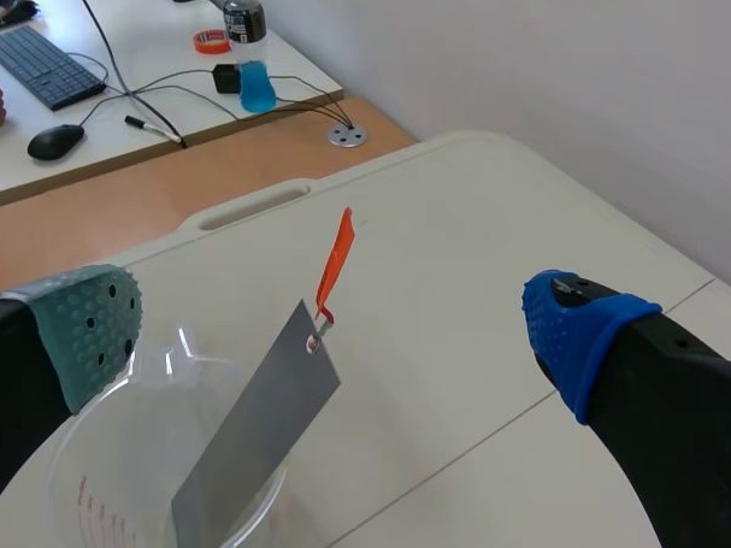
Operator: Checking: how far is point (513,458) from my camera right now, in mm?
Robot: About 268 mm
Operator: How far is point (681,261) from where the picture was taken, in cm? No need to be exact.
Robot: About 37 cm
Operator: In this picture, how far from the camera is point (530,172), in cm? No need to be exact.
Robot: About 44 cm
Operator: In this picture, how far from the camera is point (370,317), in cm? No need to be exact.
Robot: About 34 cm
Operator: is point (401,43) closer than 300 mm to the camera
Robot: No
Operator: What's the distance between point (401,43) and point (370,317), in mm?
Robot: About 607 mm
